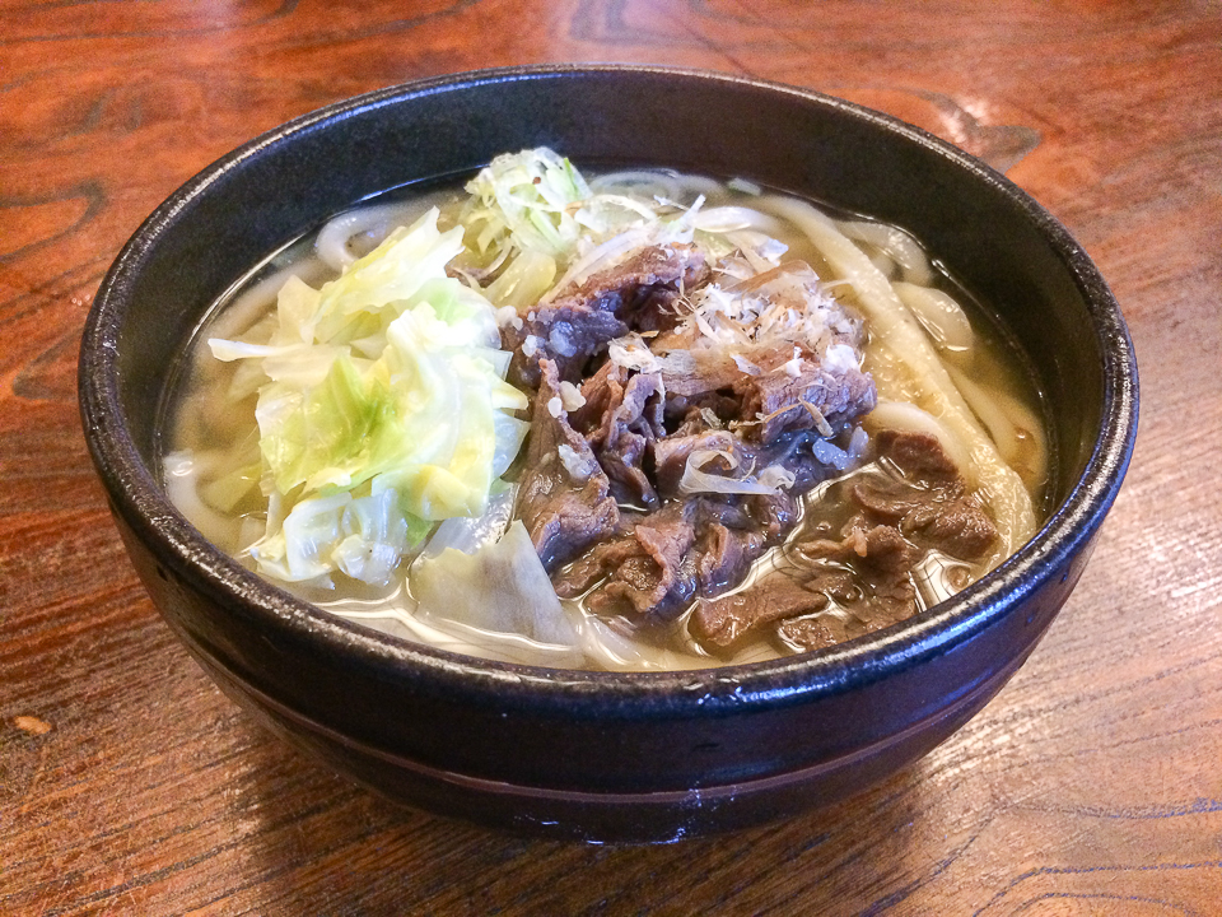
Input: Please work out how wide the shredded cabbage at column 377, row 410 is. In inches, please. Return JSON.
Output: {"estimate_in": 2.6}
Input: How long is the bowl rim at column 574, row 683 at its longest point in inches? Return JSON.
Output: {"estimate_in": 6.5}
